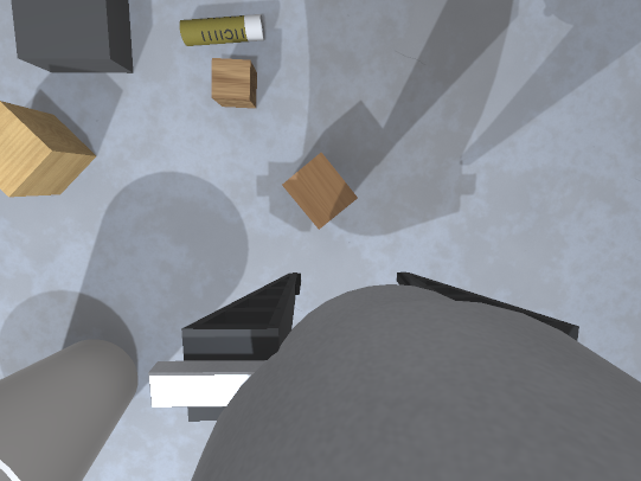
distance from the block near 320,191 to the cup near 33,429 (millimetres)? The distance is about 182 mm.
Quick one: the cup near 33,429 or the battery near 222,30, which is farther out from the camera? The battery sits farther back.
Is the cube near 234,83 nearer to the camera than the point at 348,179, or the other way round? the cube near 234,83
